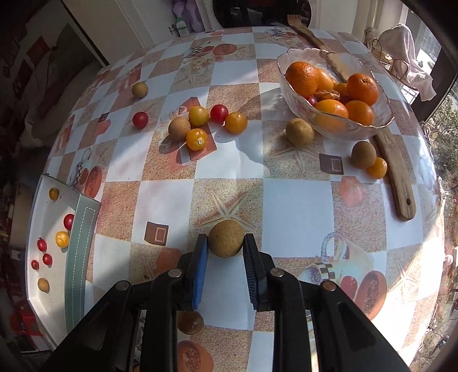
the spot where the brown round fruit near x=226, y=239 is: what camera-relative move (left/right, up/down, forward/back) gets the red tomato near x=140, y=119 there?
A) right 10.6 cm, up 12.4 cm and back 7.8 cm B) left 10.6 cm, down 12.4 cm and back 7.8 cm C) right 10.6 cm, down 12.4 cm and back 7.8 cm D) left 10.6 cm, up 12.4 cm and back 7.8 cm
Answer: C
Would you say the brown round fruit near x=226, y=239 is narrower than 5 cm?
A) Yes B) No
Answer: A
